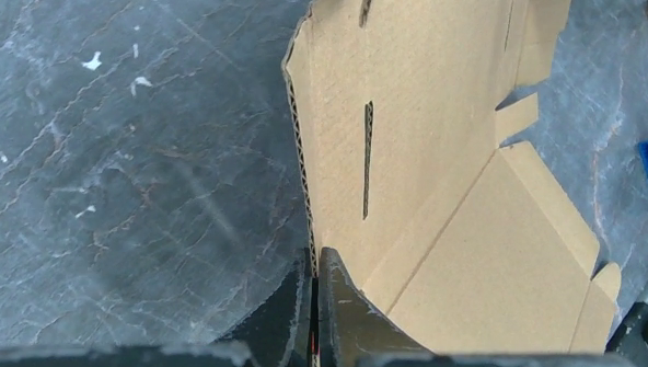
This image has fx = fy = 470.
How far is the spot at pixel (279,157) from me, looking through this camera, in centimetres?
27.5 cm
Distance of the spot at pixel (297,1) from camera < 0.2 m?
No
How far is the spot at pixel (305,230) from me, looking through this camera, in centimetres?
27.2 cm
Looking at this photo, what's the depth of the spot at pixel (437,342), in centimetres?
28.4 cm
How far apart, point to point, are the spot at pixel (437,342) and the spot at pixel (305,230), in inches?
4.2 in
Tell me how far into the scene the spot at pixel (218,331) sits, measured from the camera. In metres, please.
0.238 m
